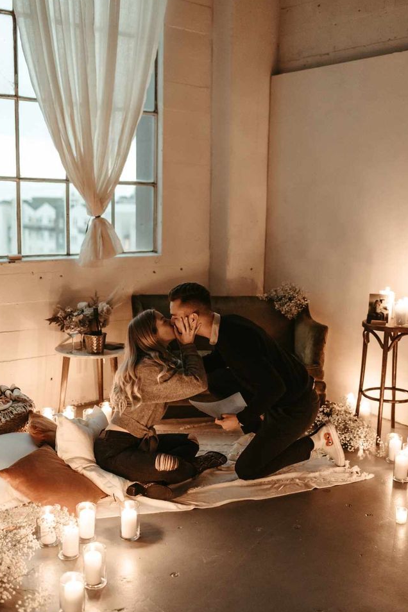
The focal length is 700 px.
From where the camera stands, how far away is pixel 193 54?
5.70 m

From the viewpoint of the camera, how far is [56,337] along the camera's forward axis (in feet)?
17.3

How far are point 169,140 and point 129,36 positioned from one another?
0.85 meters

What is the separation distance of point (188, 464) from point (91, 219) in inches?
84.8

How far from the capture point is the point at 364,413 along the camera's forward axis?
5.37 metres

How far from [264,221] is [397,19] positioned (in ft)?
6.16

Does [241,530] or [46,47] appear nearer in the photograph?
[241,530]

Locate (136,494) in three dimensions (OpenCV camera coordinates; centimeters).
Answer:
(-36, 100, 371)

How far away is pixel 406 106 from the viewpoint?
492cm

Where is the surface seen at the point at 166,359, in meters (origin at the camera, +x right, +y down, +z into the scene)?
(-0.20, 0.28, 3.70)

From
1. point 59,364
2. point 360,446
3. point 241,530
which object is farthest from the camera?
point 59,364

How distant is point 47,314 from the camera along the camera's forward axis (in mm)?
5206

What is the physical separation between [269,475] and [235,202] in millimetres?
2598

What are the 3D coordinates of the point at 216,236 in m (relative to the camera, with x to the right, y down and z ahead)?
(0.11, -0.59, 6.00)

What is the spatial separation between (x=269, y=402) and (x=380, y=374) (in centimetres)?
181

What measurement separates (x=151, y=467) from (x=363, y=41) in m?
3.55

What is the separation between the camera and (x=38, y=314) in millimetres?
5163

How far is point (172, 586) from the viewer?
298 cm

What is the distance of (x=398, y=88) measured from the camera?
16.3 ft

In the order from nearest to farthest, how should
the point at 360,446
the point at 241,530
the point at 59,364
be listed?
1. the point at 241,530
2. the point at 360,446
3. the point at 59,364

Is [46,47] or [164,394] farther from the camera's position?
[46,47]

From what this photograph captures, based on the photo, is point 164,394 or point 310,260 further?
point 310,260

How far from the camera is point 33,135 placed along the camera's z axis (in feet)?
16.7
